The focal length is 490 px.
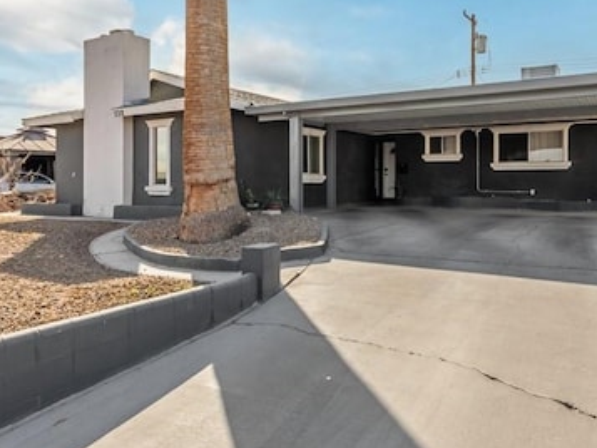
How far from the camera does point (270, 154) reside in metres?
13.2

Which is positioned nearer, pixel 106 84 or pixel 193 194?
pixel 193 194

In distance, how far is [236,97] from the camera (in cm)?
1267

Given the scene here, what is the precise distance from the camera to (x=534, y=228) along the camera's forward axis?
958 cm

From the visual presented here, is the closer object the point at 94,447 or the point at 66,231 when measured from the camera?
the point at 94,447

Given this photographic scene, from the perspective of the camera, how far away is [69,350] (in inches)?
145

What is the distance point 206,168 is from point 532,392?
20.3ft

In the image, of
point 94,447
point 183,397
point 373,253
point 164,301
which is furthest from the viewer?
point 373,253

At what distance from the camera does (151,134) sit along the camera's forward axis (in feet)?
42.1

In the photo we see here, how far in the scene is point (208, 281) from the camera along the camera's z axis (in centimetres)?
605

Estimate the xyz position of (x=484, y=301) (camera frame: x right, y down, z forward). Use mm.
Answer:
(2003, 822, 5260)

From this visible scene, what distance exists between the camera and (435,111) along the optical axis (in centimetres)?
1060

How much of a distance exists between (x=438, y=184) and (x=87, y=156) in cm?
1051

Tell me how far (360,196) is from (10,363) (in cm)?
1365

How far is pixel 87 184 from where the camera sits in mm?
14469

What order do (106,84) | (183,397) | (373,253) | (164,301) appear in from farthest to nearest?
(106,84), (373,253), (164,301), (183,397)

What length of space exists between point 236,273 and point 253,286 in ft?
3.85

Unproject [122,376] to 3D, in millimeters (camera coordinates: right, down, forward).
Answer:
(-1329, 1152, 4012)

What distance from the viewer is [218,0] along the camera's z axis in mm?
8209

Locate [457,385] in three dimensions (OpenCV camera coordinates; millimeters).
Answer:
(1132, 1130, 3530)

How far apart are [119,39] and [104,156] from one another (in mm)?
3181

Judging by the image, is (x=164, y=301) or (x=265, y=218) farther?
(x=265, y=218)

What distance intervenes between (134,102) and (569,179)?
39.9 ft
